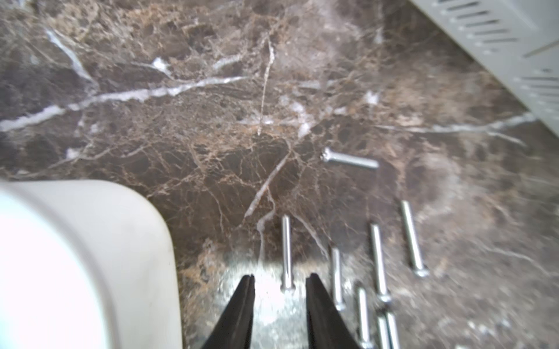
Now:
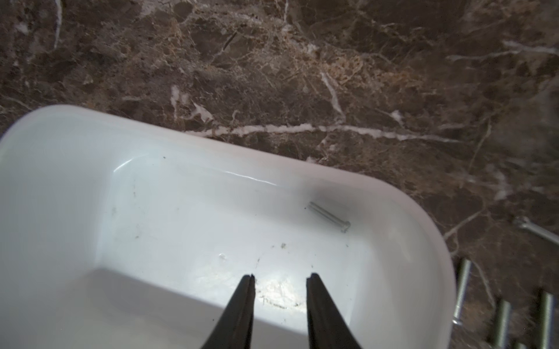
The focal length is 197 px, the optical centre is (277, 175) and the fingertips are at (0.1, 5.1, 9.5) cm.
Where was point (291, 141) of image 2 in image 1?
[39, 135]
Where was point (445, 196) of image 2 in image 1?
[244, 149]
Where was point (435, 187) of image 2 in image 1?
[231, 142]
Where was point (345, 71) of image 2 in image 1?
[79, 22]
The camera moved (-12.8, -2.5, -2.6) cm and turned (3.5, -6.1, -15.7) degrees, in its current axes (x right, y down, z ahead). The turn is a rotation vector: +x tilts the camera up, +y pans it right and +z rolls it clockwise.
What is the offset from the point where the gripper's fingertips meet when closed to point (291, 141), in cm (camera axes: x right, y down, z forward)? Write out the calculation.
Same point in image 1: (39, 135)
Lens distortion: small
With the camera's turn undone = (39, 135) rotated by (-3.5, 6.1, 15.7) degrees = (103, 98)
Parallax in x = 103 - 291 = -188 px
Pixels from centre = 103 - 277 = -174 px
Depth = (focal length · move right - pixels from centre · move ahead) / parallax = (197 · (-12.8) - (-174) · (-2.6)) / (-188) = (-2521.6 - 452.4) / (-188) = -2974 / (-188) = 15.8 cm
Right of the camera ≈ 1.2 cm
Down from the camera ≈ -2.5 cm
Offset = (right, down, depth) - fingertips = (1.2, -2.5, 15.8) - (0.1, 5.1, 9.5) = (1.1, -7.6, 6.3) cm
Between the fingers? no
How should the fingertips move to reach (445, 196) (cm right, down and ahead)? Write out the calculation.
Same point in image 1: (244, 149)
Lens distortion: small
With the camera's turn undone = (244, 149) rotated by (-3.5, 6.1, 15.7) degrees = (272, 156)
Parallax in x = 272 - 445 = -173 px
Pixels from centre = 272 - 277 = -5 px
Depth = (focal length · move right - pixels from centre · move ahead) / parallax = (197 · (-12.8) - (-5) · (-2.6)) / (-173) = (-2521.6 - 13) / (-173) = -2534.6 / (-173) = 14.7 cm
Right of the camera = (x - centre x) · depth / focal length = (445 - 277) · 14.7 / 197 = 12.5 cm
Down from the camera = (y - centre y) · depth / focal length = (196 - 175) · 14.7 / 197 = 1.6 cm
Offset = (right, down, depth) - fingertips = (12.5, 1.6, 14.7) - (0.1, 5.1, 9.5) = (12.4, -3.5, 5.2) cm
Between the fingers? no
